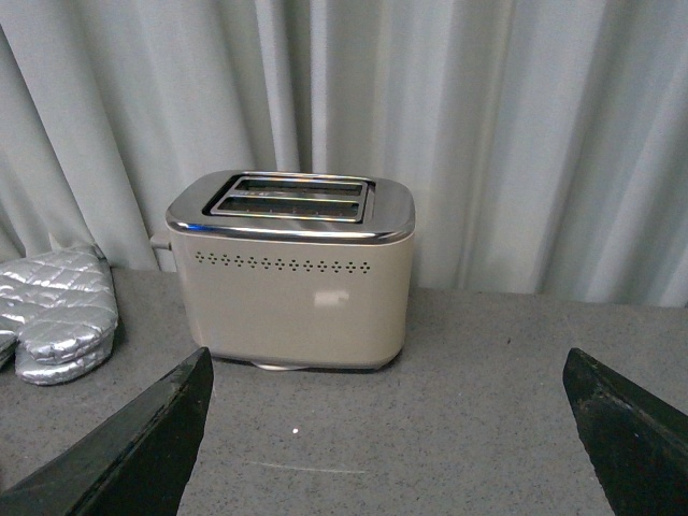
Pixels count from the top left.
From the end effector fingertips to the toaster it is 30.5 cm.
